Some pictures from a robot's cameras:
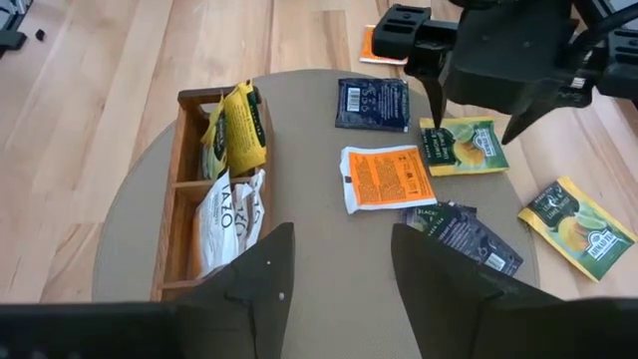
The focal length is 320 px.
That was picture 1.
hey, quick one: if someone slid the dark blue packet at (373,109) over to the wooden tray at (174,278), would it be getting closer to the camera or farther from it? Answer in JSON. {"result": "closer"}
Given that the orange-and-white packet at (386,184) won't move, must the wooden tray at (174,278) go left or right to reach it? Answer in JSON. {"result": "right"}
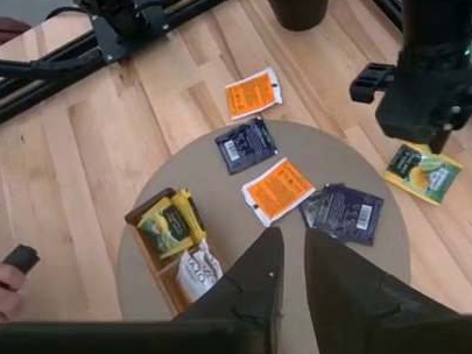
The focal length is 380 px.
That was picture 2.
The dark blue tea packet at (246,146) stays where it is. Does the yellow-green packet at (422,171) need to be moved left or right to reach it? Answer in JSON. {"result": "left"}
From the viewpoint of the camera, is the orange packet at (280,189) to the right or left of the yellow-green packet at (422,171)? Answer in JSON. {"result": "left"}
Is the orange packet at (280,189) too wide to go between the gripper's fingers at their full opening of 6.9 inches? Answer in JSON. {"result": false}
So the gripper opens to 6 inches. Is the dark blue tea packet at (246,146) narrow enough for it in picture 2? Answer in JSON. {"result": true}
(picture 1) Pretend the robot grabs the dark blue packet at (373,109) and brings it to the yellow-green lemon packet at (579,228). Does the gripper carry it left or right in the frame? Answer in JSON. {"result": "right"}
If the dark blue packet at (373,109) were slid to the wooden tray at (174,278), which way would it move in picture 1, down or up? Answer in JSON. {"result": "down"}
